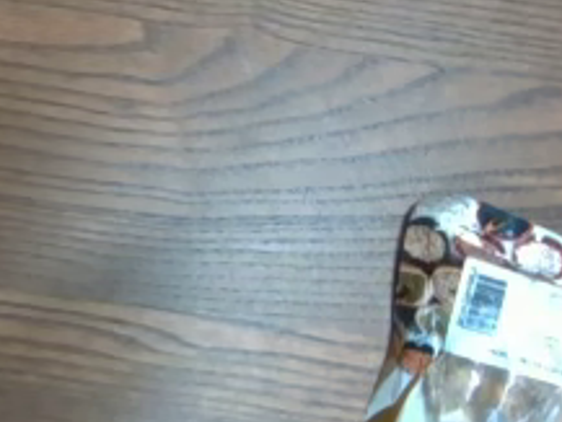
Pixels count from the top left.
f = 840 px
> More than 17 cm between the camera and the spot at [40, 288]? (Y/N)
Y
